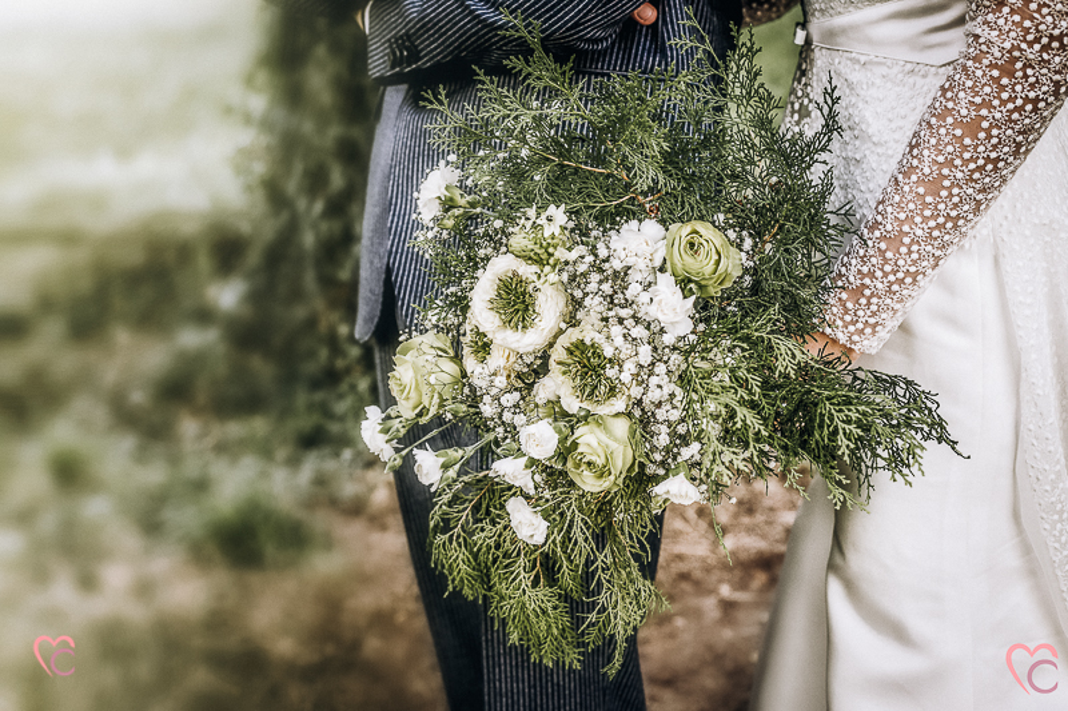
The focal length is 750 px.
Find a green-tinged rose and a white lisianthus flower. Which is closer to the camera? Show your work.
Green-tinged rose: at (425, 375), depth: about 57.3 cm
White lisianthus flower: at (542, 306), depth: about 51.7 cm
Comparison: 51.7 < 57.3
Closer to the camera: white lisianthus flower
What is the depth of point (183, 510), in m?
0.793
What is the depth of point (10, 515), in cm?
65.2
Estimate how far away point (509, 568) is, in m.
0.579
